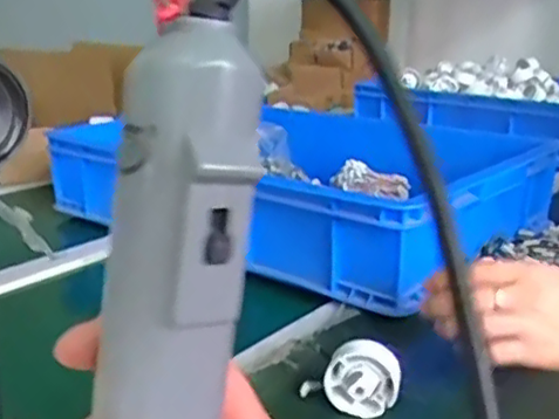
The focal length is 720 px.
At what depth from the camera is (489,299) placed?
0.547 meters

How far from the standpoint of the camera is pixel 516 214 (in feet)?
2.976

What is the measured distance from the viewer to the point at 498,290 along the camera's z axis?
1.788 feet

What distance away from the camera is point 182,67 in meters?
0.162

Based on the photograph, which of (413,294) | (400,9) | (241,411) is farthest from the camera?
(400,9)

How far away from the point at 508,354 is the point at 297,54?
168.1 cm

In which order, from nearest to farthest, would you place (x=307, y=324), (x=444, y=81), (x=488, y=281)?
(x=488, y=281), (x=307, y=324), (x=444, y=81)

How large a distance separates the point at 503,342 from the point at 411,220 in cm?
15.9

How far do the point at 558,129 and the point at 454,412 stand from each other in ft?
3.021

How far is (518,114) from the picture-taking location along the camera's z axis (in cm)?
134.0

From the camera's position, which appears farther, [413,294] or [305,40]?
[305,40]

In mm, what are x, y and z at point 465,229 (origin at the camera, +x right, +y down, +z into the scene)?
(220, 24, 862)

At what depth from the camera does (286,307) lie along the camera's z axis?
79.9 centimetres

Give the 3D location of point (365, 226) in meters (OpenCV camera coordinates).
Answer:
(0.082, 0.016, 0.699)

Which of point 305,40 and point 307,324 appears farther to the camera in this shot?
point 305,40

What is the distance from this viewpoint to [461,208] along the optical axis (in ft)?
2.758

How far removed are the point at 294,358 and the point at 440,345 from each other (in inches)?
4.93

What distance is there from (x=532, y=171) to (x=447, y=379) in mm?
416

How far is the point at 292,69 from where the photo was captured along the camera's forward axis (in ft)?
6.929

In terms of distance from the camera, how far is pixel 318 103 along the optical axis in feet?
6.752

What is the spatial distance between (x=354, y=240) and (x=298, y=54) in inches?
58.55

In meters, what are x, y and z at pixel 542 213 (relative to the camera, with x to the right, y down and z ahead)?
(0.347, 0.005, 0.969)
